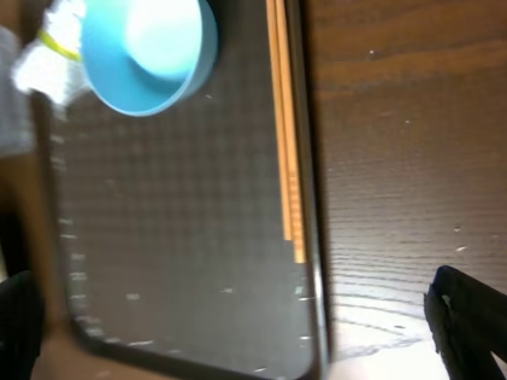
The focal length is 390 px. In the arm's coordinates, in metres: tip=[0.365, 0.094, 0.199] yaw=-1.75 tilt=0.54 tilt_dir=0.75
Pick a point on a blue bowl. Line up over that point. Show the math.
Blue bowl: at (146, 34)
Going straight down, the gripper lands at: (356, 180)
Gap right in the picture ~ -0.181 m
Gap up in the picture ~ 0.115 m
Picture right, in the arm's axes = (cos(yaw), sin(yaw)) = (cos(-1.75), sin(-1.75)) = (-0.178, -0.984)
Picture up, in the arm's axes = (-sin(yaw), cos(yaw)) = (0.984, -0.178)
Move = gap right * picture right + gap up * picture up = -0.181 * (-0.178, -0.984) + 0.115 * (0.984, -0.178) = (0.145, 0.158) m
Goal = tip + move = (0.365, 0.094) + (0.145, 0.158) = (0.510, 0.252) m
Length of the move = sqrt(0.145**2 + 0.158**2) = 0.214 m
Lined up to begin with (within 0.02 m)? 0.214 >= 0.02, so no
